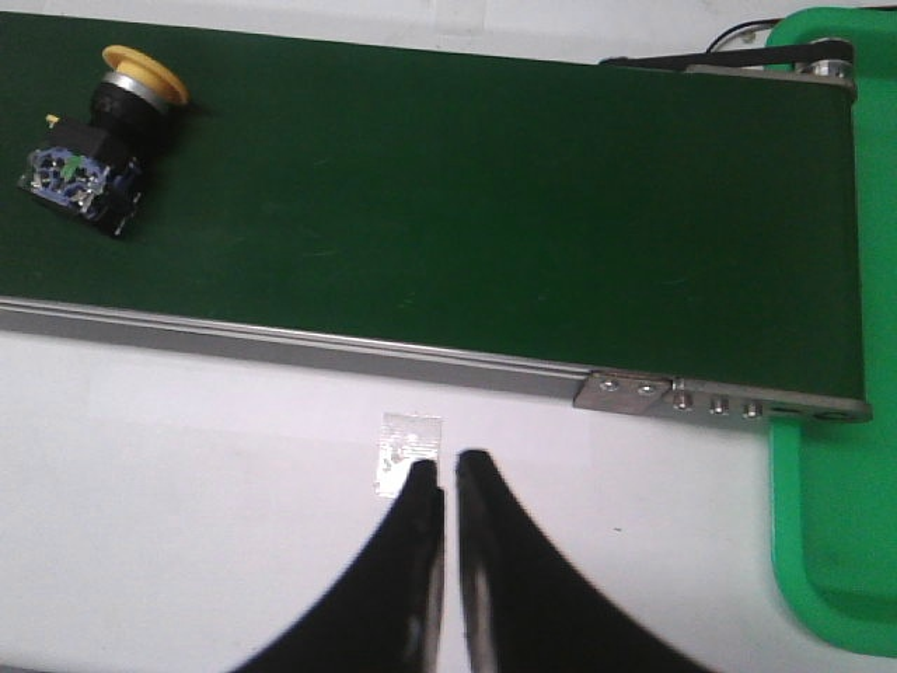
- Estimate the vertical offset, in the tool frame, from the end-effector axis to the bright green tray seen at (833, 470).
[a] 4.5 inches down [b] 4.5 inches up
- a
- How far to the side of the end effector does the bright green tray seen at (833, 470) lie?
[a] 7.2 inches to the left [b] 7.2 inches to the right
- b
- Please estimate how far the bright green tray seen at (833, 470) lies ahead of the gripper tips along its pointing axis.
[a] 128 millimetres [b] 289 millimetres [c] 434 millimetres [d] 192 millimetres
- d
